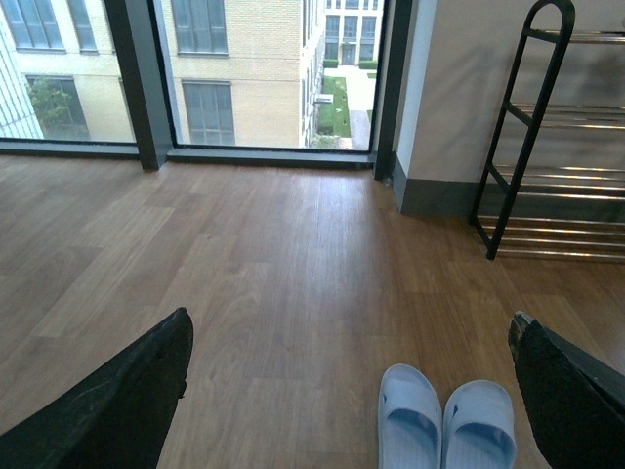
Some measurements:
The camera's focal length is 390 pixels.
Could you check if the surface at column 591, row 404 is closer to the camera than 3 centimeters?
no
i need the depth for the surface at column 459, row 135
about 103.5 centimeters
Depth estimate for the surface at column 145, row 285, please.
about 86.8 centimeters
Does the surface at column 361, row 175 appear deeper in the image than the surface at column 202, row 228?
yes
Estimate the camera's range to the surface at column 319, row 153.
about 150.0 centimeters
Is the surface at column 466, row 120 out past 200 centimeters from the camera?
no
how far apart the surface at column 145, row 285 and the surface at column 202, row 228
about 25.9 centimeters
